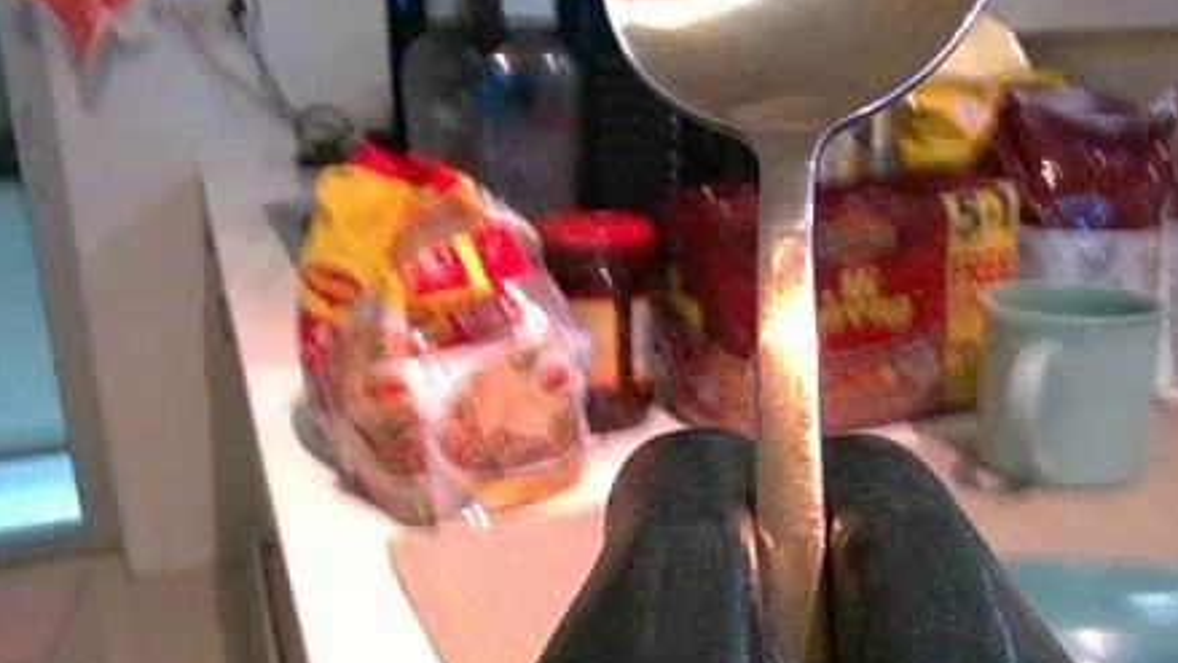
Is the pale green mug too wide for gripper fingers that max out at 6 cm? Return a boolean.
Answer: true
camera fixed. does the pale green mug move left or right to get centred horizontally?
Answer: left
